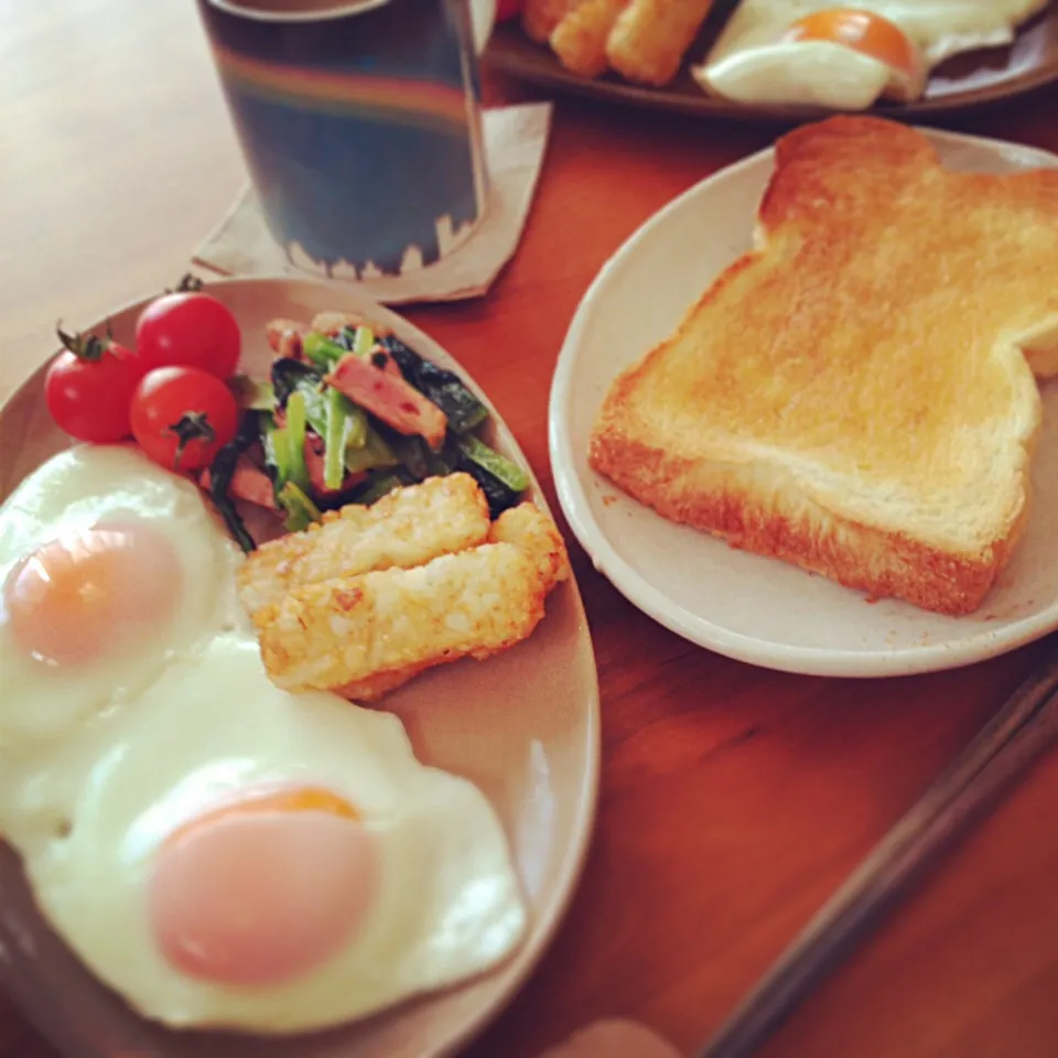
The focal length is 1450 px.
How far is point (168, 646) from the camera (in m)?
0.384
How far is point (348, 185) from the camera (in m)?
0.438
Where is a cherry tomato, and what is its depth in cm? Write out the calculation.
Position in the image: (92, 388)
Endpoints: (90, 335), (94, 443)
Size in the image = √((94 - 90)² + (443 - 335)²) = 108 px
Physical size ≈ 3.1 cm
Distance = focal length · physical size / size in the image = 1450 · 3.1 / 108 = 41.6 cm
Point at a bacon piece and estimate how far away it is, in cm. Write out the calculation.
Position in the image: (389, 399)
Endpoints: (335, 365), (443, 432)
Size in the image = √((443 - 335)² + (432 - 365)²) = 127 px
Physical size ≈ 3.6 cm
Distance = focal length · physical size / size in the image = 1450 · 3.6 / 127 = 41.1 cm
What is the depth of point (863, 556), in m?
0.378
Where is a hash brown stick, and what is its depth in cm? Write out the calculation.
Position in the image: (401, 618)
Endpoints: (262, 651), (542, 585)
Size in the image = √((542 - 262)² + (651 - 585)²) = 288 px
Physical size ≈ 7.2 cm
Distance = focal length · physical size / size in the image = 1450 · 7.2 / 288 = 36.2 cm
